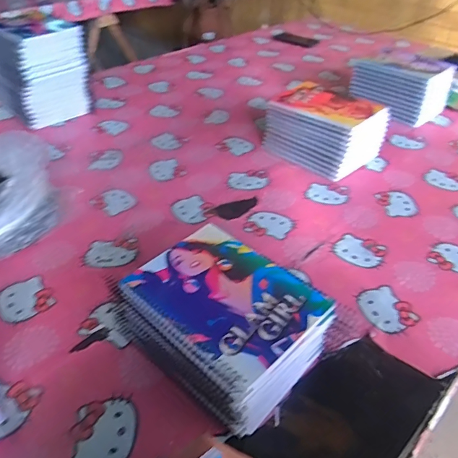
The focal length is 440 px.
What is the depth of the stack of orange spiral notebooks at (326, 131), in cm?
93.2
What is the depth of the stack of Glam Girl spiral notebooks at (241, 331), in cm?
51.7
